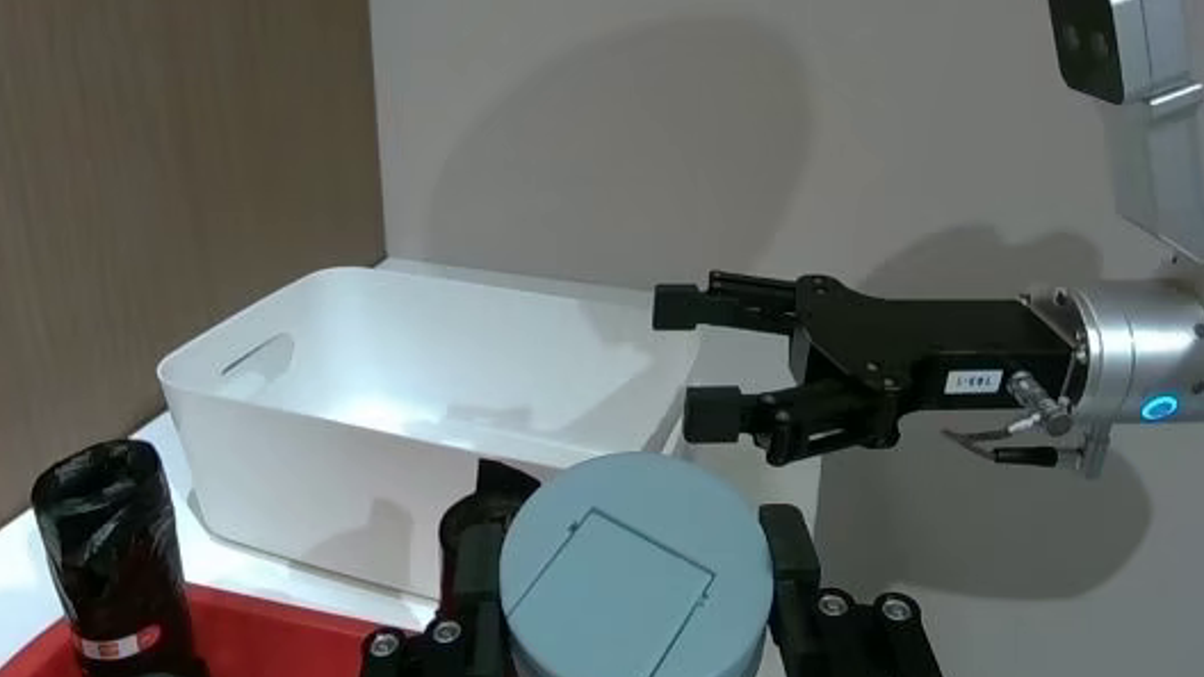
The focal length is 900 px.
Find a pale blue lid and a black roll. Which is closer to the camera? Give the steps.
Pale blue lid: at (635, 559), depth ≈ 16.6 cm
Black roll: at (103, 502), depth ≈ 33.3 cm
Compare the depths: 16.6 < 33.3
Closer: pale blue lid
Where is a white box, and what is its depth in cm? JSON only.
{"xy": [448, 388], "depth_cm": 68.3}
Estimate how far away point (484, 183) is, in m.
0.94
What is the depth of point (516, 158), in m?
0.93
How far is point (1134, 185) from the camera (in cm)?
32.0
